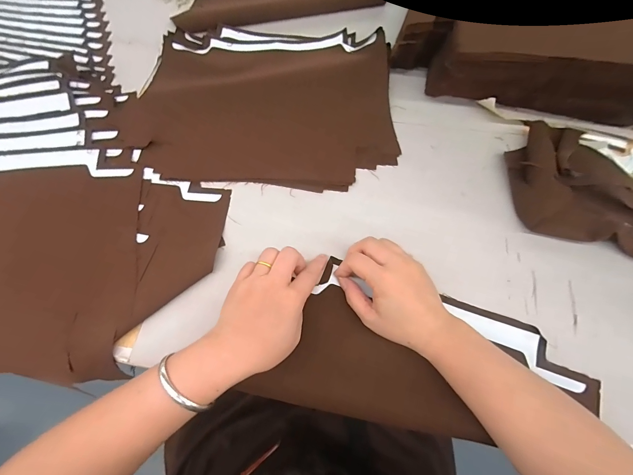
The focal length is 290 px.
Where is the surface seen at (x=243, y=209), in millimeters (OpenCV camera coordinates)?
(-94, -36, 370)

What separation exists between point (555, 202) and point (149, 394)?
0.461m

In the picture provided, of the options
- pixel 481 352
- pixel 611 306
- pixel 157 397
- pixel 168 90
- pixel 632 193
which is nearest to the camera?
pixel 157 397

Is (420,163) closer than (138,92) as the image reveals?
Yes

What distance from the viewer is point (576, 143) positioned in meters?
0.364

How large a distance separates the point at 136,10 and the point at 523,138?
0.677m

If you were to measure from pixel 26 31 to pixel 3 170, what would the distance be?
0.314 metres

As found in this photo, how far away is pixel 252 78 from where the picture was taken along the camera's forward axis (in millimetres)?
456

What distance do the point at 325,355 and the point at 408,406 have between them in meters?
0.091

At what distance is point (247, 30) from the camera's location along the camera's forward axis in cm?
48.9

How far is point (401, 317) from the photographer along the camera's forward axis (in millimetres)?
267

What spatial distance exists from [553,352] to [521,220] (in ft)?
0.487

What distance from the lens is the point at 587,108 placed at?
15.34 inches

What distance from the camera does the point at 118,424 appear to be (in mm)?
219

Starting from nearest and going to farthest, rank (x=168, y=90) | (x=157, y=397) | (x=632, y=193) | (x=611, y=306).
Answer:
(x=157, y=397) < (x=611, y=306) < (x=632, y=193) < (x=168, y=90)

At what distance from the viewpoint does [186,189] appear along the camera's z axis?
38.1 centimetres

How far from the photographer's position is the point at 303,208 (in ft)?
1.224

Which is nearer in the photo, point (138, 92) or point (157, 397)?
point (157, 397)

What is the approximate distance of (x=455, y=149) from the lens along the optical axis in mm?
401

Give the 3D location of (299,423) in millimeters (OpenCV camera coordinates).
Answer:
(-24, 273, 424)

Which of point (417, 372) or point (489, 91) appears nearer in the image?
point (417, 372)

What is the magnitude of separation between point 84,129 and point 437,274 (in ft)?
1.637

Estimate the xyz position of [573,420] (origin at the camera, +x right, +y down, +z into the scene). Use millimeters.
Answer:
(207, 148, 233)
